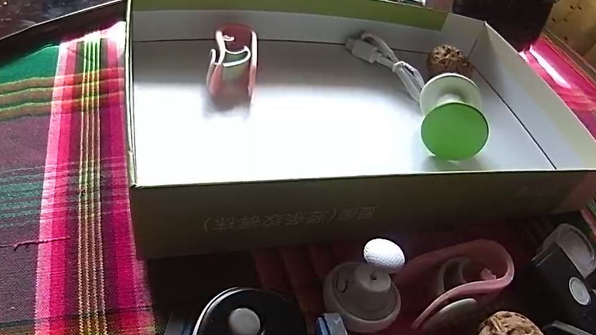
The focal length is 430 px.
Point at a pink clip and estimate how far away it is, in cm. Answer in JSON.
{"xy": [236, 43], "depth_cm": 20.9}
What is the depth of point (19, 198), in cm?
15.1
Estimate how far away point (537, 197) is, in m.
0.168
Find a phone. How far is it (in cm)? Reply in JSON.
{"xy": [79, 2], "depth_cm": 23.6}
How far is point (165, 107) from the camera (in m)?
0.191
